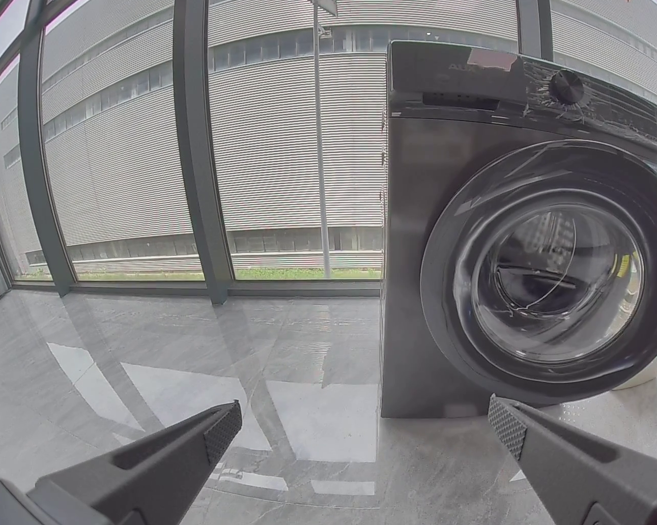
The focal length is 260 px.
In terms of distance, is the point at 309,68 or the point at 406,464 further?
the point at 309,68

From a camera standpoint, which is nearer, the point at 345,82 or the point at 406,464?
the point at 406,464

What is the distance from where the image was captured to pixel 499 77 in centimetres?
29.6

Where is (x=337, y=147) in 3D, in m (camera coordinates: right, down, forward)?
(0.031, -0.499, 1.096)

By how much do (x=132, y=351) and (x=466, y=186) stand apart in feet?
4.326

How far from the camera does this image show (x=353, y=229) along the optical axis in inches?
48.65

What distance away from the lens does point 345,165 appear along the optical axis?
1123 mm

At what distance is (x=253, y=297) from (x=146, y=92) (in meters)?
1.187

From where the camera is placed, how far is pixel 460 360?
0.453 m

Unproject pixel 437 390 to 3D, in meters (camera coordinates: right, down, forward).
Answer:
(0.259, 0.309, 0.560)

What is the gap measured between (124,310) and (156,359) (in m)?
0.616

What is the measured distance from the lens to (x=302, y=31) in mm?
910

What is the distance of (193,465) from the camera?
0.065 m

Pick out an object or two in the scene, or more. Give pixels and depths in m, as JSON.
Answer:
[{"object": "machine", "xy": [441, 239], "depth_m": 0.400}]

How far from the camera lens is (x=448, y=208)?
38.7cm

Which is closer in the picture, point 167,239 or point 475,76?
point 475,76

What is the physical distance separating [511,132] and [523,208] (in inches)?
5.22

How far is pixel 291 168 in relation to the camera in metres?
1.161
